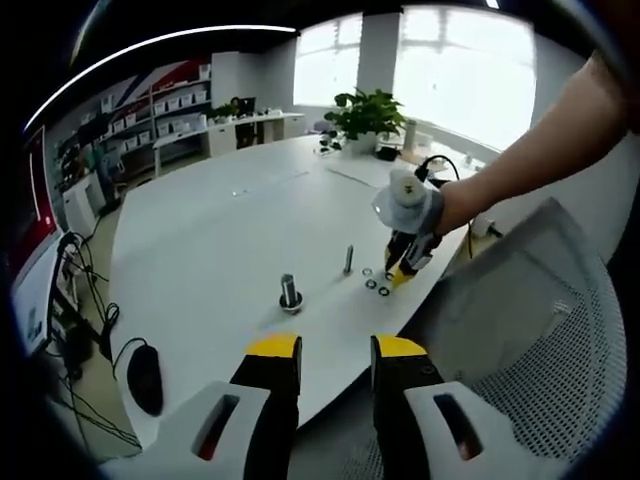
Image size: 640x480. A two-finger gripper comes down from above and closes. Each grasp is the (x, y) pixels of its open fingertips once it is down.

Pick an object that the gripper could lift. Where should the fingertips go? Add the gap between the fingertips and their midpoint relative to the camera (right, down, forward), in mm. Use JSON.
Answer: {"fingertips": [[276, 295], [302, 292]], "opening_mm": 39, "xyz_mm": [-63, 73, 292]}

